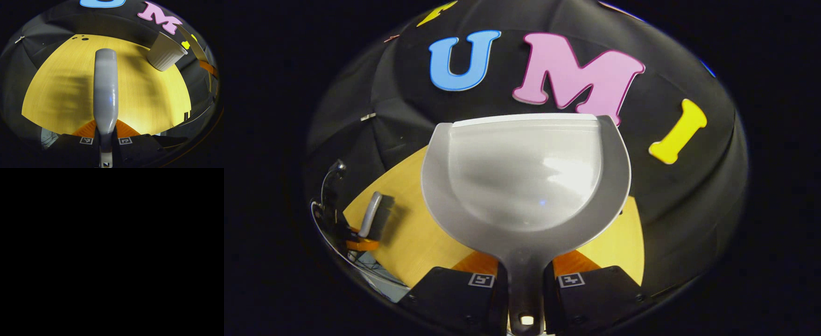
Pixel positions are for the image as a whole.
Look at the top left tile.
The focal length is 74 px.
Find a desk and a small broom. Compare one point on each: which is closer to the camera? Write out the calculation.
Desk: pixel (55, 93), depth ≈ 21.8 cm
Small broom: pixel (105, 88), depth ≈ 11.1 cm
Compare the depths: 11.1 < 21.8
Closer to the camera: small broom
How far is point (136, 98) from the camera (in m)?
0.26
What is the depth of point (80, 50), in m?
0.35
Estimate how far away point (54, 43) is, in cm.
46.5
